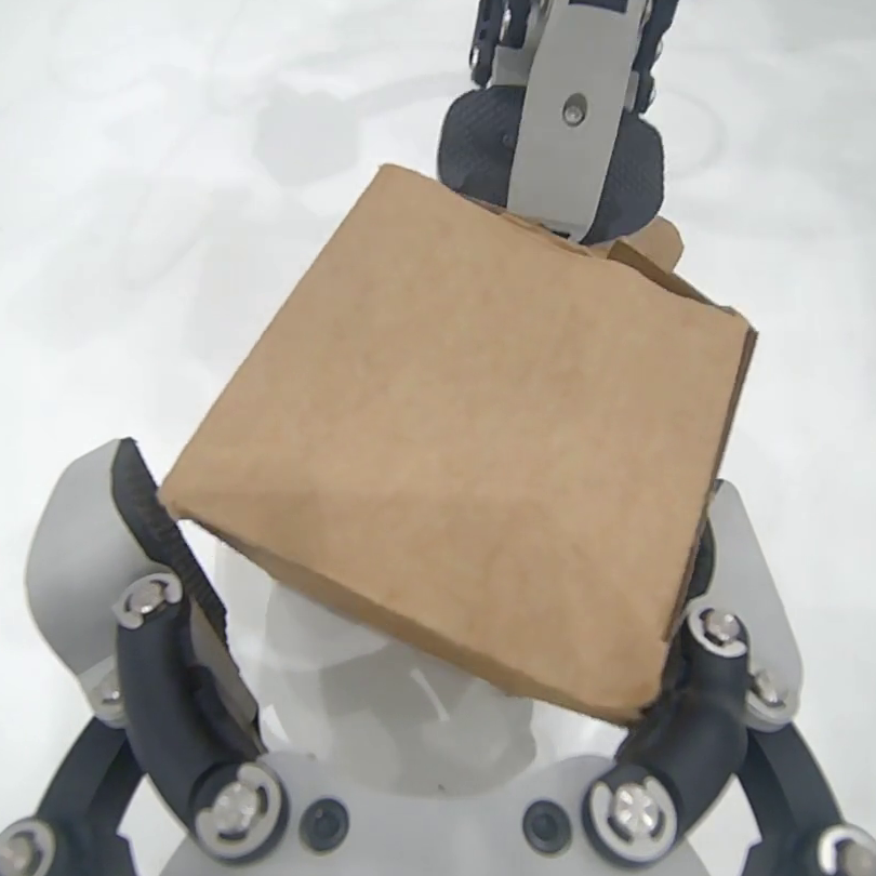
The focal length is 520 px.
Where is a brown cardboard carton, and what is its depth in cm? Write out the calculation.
Pixel: (469, 438)
Endpoints: (245, 360), (709, 491)
Apparent span = √((709 - 245)² + (491 - 360)²) = 482 px
True span ≈ 8.2 cm
Depth = focal length · true span / apparent span = 520 · 8.2 / 482 = 8.8 cm
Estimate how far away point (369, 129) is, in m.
0.22
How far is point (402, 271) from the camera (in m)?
0.10
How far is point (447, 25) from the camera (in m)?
0.25
